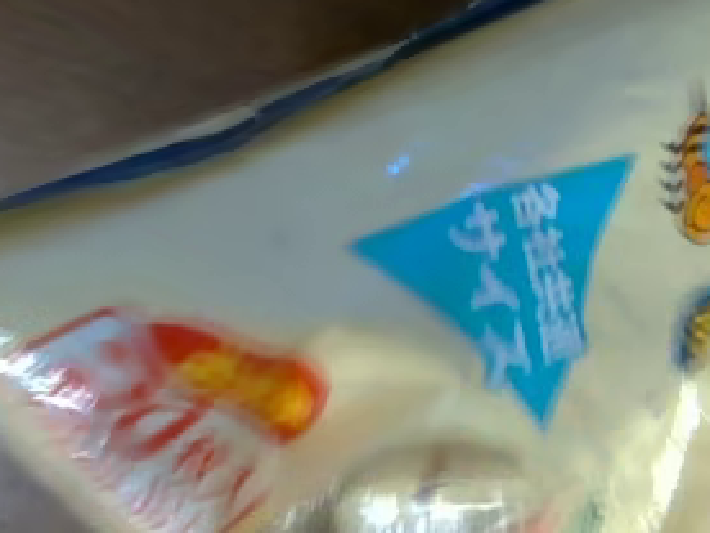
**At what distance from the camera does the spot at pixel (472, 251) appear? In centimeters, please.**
13.3 cm from the camera.

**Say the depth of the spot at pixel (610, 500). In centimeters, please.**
About 14.6 cm from the camera.

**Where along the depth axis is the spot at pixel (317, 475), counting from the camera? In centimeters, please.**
It's about 15.5 cm away.

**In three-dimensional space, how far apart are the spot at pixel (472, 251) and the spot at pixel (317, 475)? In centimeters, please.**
About 5.3 cm, straight-line.

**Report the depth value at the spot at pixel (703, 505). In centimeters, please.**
14.6 cm from the camera.

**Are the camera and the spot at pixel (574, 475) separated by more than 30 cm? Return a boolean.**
False

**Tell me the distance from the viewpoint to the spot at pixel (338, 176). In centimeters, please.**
Close to 13.5 cm.

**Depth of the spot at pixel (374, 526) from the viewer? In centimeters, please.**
15.2 cm.

